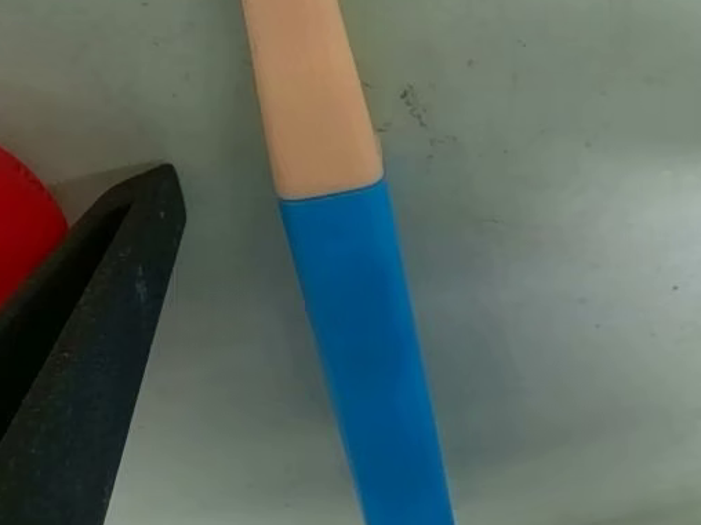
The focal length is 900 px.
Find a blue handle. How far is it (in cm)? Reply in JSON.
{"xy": [336, 225], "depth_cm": 11.4}
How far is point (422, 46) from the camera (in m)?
0.12
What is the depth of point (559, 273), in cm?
14.1
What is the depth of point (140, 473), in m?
0.15
